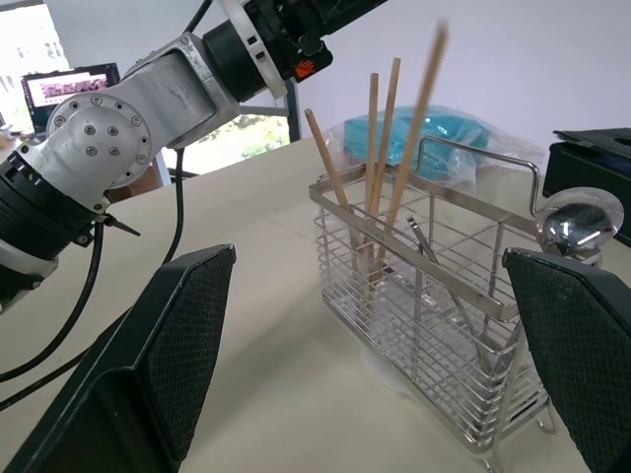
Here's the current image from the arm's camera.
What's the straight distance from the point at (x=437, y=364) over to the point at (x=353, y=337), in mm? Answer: I'd say 78 millimetres.
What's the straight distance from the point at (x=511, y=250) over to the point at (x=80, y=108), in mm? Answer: I'd say 221 millimetres.
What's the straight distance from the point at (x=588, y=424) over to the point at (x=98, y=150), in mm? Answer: I'd say 235 millimetres.
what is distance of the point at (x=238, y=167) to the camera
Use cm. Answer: The point at (x=238, y=167) sits about 79.8 centimetres away.
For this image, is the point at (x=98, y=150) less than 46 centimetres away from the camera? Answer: Yes.
